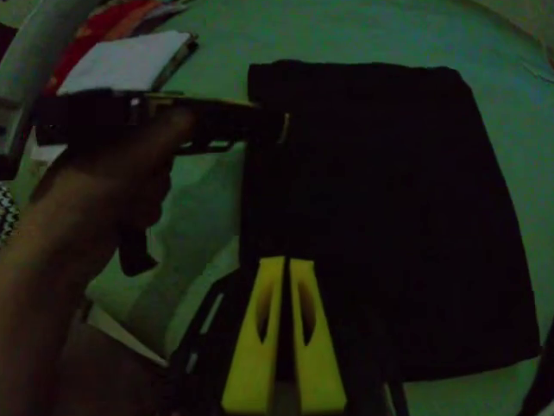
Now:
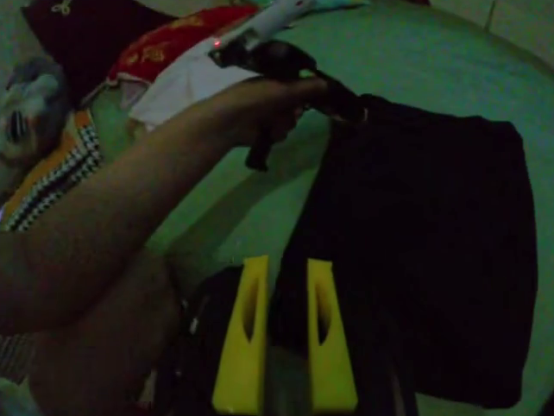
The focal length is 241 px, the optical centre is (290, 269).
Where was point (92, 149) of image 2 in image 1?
[8, 205]
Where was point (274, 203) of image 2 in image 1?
[202, 216]
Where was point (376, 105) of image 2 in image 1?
[292, 72]
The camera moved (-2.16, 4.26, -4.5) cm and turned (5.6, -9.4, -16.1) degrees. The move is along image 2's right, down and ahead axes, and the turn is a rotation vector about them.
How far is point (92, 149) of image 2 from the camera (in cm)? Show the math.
Same point in image 1: (8, 205)
Lens distortion: too large to triangulate
Depth ~ 63.4 cm
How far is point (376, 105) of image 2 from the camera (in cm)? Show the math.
Same point in image 1: (292, 72)
Lens distortion: too large to triangulate
Depth ~ 40.1 cm
